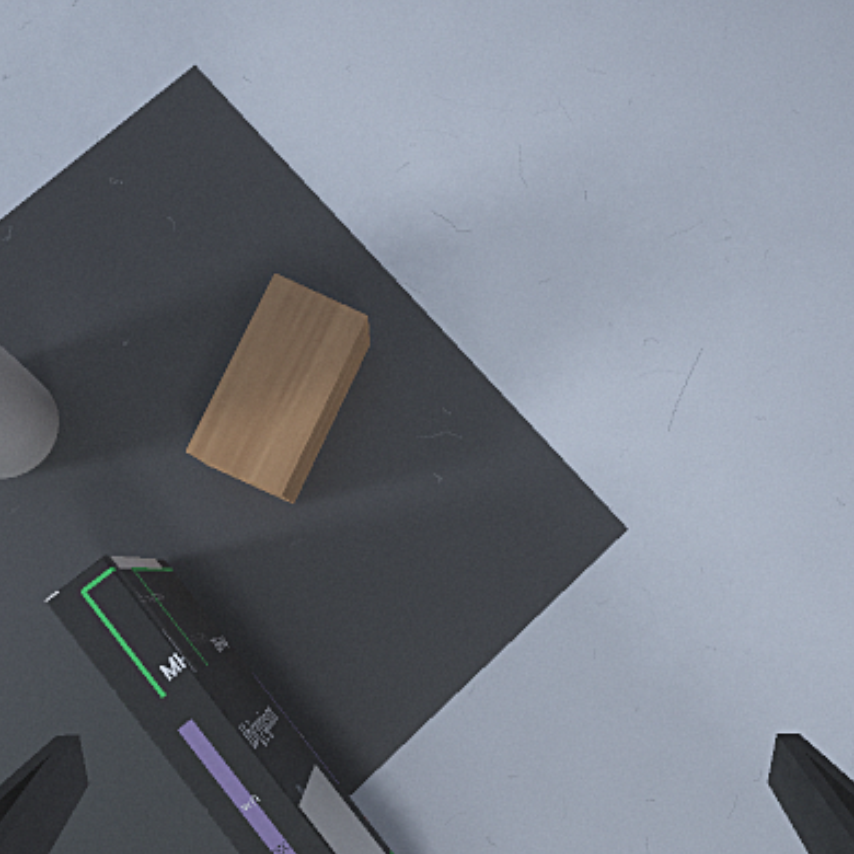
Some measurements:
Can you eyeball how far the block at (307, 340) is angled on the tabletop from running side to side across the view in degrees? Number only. 66
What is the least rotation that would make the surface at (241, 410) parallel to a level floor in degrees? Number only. 0
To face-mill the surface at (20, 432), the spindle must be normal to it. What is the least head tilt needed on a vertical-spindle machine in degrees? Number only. 84
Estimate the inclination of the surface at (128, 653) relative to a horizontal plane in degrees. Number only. 0
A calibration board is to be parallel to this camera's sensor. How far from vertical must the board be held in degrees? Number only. 79
